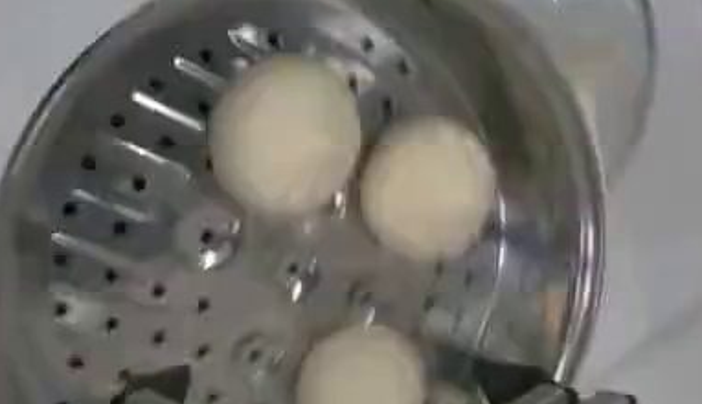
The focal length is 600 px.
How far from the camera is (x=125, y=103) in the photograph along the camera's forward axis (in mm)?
272

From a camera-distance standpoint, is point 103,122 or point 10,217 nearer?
point 10,217

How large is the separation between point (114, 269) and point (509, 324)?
9.06 inches

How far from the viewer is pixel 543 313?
0.349 meters

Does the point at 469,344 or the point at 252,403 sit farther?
the point at 469,344

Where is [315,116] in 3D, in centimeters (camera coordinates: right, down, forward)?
(-1.7, -3.8, 27.1)

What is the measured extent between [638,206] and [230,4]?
533 millimetres

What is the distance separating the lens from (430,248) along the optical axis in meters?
0.324

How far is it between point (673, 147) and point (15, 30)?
64.2 centimetres

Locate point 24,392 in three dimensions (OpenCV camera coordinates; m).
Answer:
(-0.139, 0.081, 0.242)

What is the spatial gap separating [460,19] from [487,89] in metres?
0.050

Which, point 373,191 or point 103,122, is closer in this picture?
point 103,122

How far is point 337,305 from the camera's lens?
13.30 inches

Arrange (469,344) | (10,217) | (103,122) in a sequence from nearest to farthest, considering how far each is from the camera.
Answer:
(10,217) < (103,122) < (469,344)

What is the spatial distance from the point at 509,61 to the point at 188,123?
158 mm

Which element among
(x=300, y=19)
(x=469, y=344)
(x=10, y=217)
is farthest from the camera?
(x=469, y=344)

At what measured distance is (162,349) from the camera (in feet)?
0.977

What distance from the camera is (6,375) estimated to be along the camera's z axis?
0.694 ft

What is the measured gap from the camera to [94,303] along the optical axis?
27.9 centimetres

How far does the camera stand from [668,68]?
0.660 meters

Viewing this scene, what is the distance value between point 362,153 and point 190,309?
0.410ft

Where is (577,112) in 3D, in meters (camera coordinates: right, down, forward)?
(0.110, -0.043, 0.302)

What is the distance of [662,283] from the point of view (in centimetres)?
69.8
